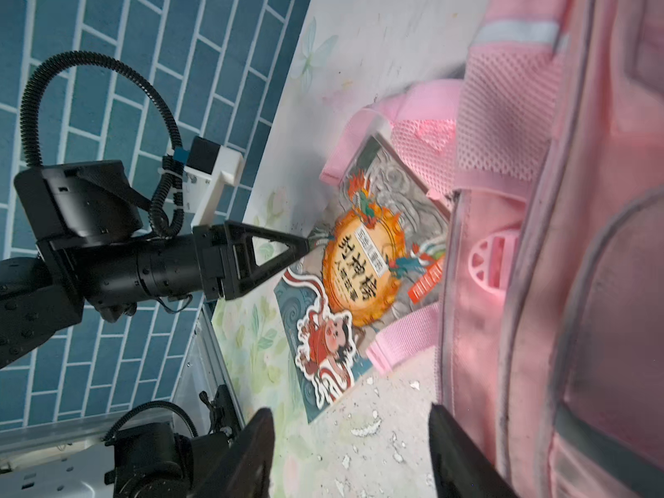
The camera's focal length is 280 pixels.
Tell me the distance between the camera and the book at pixel (371, 277). In cm, please. No need to be exact. Say it as you would aloud.
Twenty-five centimetres.
How far is the point at (330, 314) from me, looking through this camera? In cm, please. No need to be exact. Say it as you would aloud.
Thirty centimetres.
I'm trying to figure out if the point at (612, 227) or the point at (325, 63) is closer to the camera. Which?
The point at (612, 227).
From the camera, how far is the point at (338, 90)? In cm, please. No need to be exact. Say it as you would aloud.
Thirty-six centimetres.
Say the depth of the point at (279, 298). In cm, please. No need to be exact. Say it as you would aloud.
Thirty-nine centimetres.
